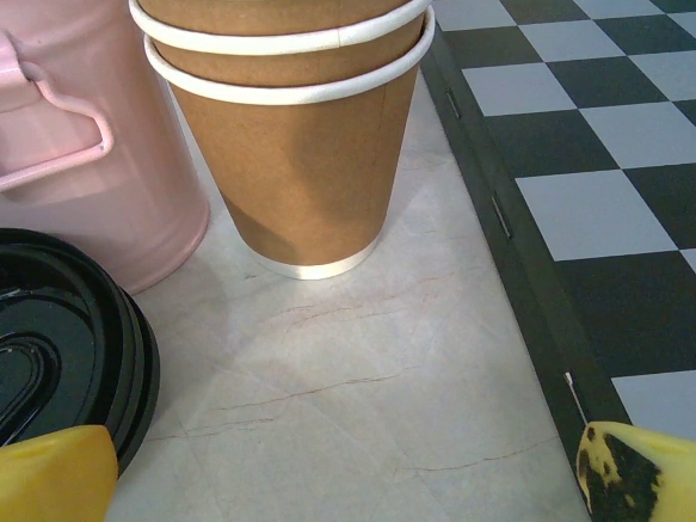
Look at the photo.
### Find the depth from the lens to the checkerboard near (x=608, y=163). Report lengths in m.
around 0.178 m

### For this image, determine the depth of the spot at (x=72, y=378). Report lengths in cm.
around 13.9 cm

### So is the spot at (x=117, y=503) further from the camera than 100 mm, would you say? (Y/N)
Y

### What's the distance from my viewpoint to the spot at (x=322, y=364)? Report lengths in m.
around 0.171 m

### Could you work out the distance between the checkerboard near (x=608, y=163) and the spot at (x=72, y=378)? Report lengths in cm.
around 19.9 cm

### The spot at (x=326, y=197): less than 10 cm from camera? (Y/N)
N

